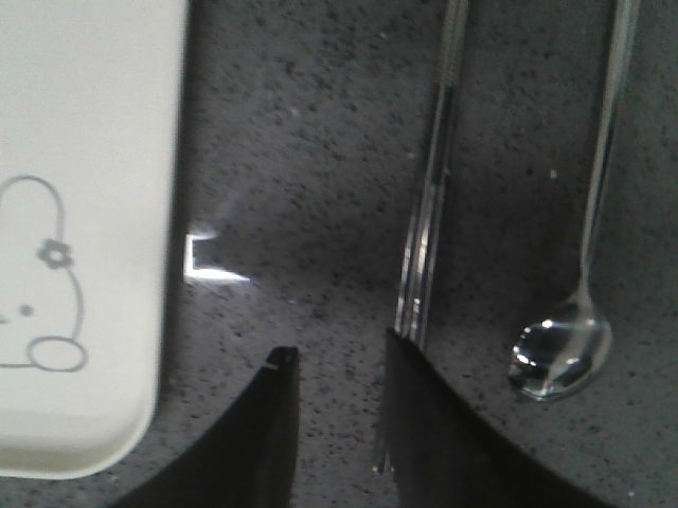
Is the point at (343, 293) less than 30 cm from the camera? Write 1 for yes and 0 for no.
1
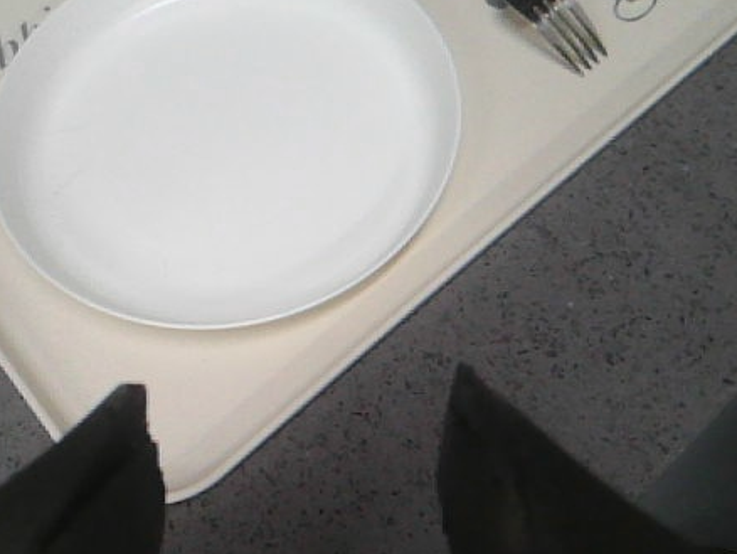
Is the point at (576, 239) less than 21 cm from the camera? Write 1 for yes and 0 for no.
0
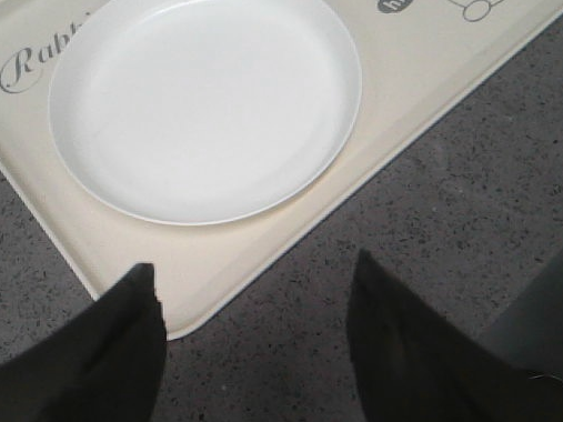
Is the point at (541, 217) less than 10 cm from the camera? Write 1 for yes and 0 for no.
0
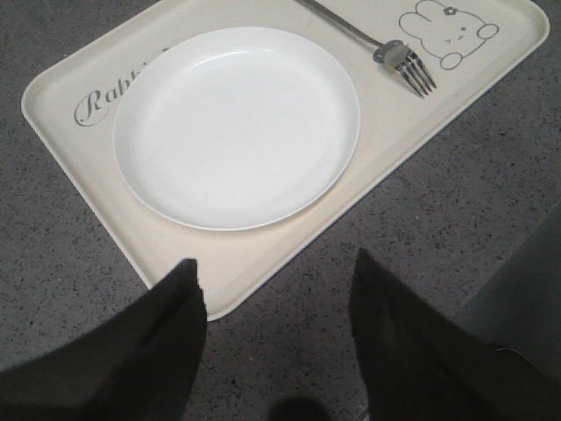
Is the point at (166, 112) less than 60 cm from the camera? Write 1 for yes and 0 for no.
1
